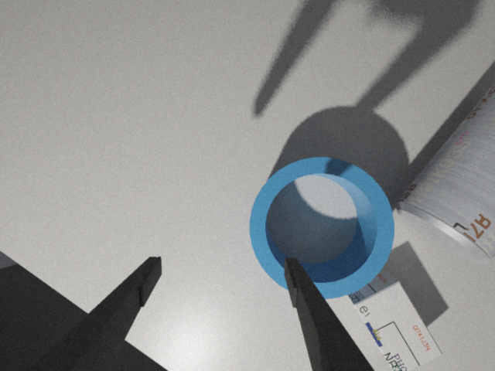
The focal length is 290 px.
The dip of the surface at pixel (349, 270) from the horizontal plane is 89°.
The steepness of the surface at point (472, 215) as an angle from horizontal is 13°.
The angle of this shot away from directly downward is 6°.
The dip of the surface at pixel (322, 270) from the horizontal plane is 90°.
